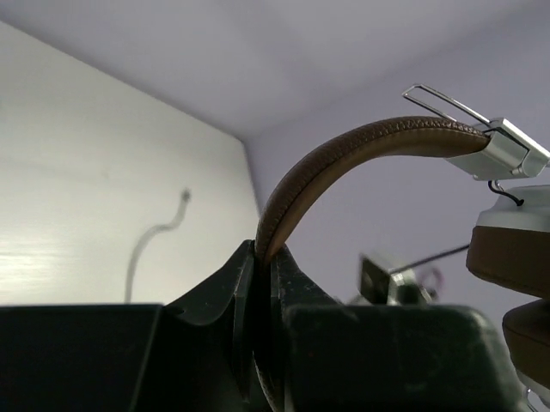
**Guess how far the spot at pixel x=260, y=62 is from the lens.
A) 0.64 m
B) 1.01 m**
A) 0.64 m

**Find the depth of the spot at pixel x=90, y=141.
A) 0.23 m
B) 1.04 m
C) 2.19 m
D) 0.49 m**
D) 0.49 m

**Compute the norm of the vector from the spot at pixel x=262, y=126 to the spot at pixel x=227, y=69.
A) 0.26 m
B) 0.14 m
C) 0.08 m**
A) 0.26 m

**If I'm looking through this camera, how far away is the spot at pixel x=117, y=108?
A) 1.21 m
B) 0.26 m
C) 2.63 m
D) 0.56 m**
D) 0.56 m

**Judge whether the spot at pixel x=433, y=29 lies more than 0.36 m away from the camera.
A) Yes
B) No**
A) Yes

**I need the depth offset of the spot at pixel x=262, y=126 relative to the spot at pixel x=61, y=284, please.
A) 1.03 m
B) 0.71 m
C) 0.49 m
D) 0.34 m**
C) 0.49 m

